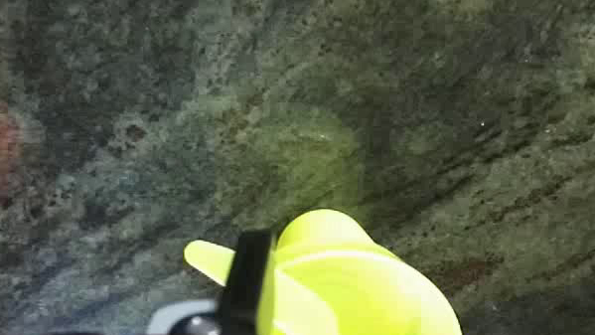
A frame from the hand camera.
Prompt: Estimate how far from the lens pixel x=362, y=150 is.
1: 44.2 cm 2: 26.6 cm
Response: 1

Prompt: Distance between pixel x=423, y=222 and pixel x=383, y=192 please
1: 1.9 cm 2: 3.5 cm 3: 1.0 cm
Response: 2

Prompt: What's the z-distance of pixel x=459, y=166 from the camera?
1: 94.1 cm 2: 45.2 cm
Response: 2

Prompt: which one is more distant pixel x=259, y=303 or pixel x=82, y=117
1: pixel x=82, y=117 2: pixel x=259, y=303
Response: 1

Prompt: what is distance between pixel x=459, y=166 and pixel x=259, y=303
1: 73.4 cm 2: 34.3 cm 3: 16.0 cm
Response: 2

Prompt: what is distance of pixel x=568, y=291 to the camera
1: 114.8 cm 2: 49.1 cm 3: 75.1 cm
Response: 2

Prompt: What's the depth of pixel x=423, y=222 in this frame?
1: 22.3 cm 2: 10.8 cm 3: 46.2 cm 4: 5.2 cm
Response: 3

